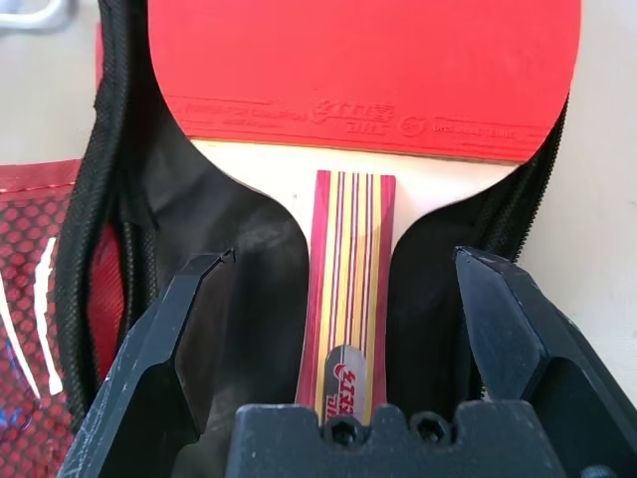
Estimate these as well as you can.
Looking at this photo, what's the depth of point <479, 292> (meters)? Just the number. 0.106
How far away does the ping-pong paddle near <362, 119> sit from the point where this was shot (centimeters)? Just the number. 11.7
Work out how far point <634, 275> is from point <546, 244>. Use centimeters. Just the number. 3.1
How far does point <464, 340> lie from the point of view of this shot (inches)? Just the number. 4.9
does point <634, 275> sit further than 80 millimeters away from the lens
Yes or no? yes
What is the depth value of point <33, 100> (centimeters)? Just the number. 14.8
